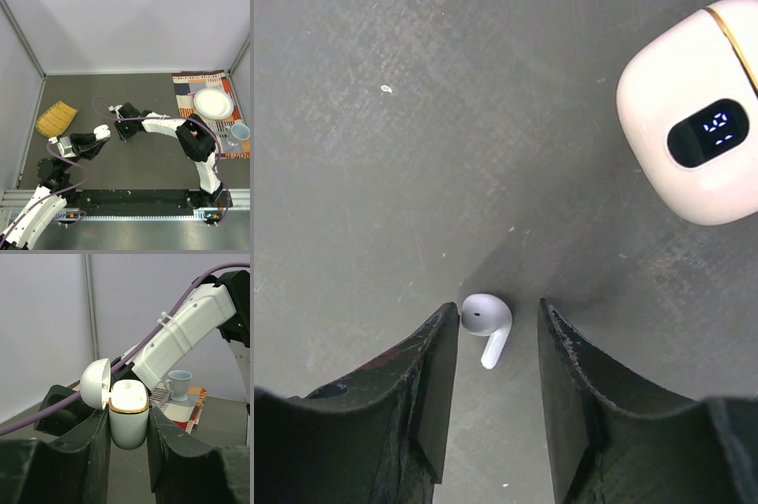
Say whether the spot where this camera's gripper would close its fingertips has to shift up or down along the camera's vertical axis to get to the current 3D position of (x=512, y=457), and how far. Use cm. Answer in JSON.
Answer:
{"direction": "down", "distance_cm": 6.7}

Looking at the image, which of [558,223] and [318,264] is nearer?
[558,223]

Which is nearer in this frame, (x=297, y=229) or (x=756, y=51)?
(x=756, y=51)

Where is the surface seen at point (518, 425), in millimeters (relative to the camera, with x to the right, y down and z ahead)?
(5, 72, 169)

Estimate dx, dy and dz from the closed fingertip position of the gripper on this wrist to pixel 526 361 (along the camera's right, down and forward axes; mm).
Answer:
(11, 21, 10)

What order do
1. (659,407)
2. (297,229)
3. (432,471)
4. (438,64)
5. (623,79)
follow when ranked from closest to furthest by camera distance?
(659,407)
(432,471)
(623,79)
(438,64)
(297,229)

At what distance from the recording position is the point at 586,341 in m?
0.10

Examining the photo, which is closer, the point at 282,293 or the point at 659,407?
the point at 659,407

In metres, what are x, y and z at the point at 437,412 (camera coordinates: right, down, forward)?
(-0.016, 0.036, 0.093)

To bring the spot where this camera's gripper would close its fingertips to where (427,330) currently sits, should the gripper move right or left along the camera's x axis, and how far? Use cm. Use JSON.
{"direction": "left", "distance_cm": 1.9}

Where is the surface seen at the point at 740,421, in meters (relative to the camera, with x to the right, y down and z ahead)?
(0.019, 0.014, 0.033)

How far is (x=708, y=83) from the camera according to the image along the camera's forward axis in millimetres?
98

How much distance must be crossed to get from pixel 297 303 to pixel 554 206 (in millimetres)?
117

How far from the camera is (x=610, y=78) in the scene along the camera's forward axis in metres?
0.12

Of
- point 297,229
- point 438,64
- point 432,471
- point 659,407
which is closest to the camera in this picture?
point 659,407

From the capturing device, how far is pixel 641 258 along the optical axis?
13.7 centimetres

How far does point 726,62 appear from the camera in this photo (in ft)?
0.32

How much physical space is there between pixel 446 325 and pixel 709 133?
0.285ft

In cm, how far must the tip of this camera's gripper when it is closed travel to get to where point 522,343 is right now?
1.8

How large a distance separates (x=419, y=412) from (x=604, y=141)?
0.10m

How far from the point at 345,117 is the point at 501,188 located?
6.0cm

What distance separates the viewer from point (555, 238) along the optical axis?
0.465 feet

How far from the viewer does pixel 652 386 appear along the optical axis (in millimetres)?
80

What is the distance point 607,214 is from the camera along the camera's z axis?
135 millimetres

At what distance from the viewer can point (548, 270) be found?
146 mm

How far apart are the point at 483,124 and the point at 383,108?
0.04 meters

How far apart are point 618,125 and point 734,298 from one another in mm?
69
